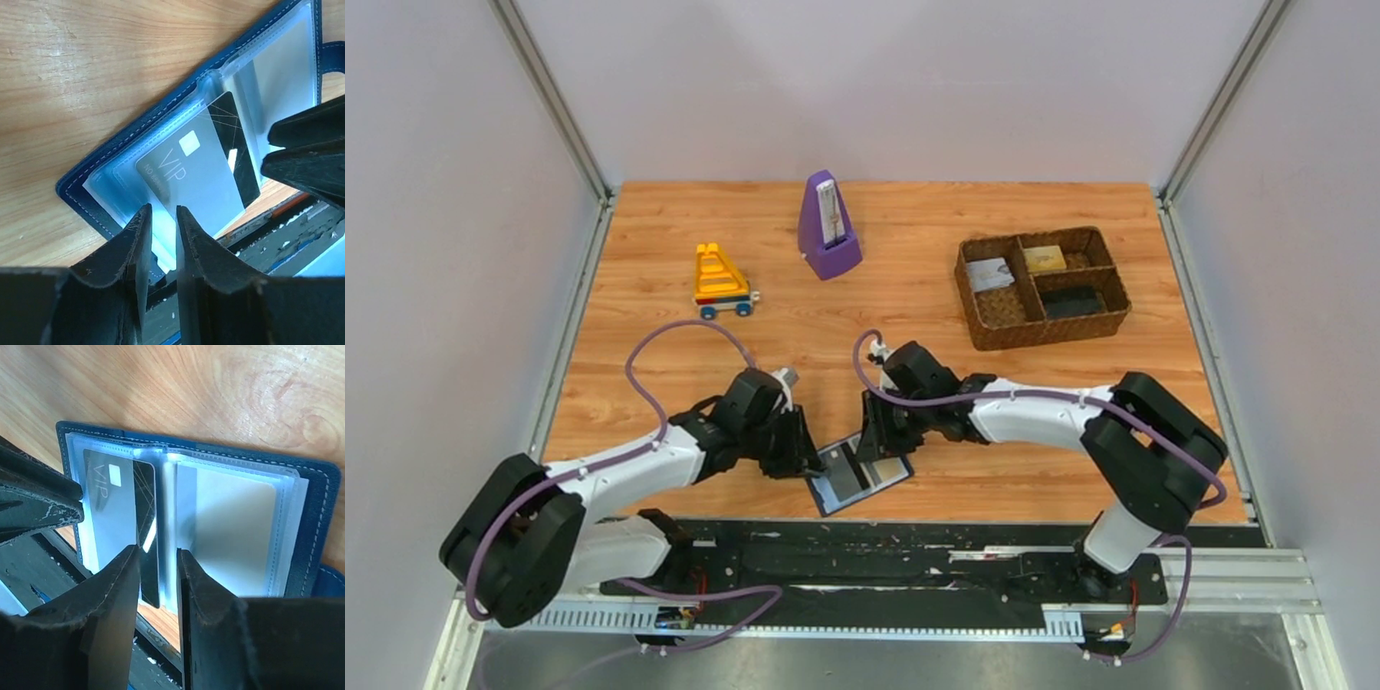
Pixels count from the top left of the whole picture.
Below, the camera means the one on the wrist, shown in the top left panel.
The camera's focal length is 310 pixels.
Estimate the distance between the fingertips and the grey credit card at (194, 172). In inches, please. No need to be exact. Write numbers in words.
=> one inch
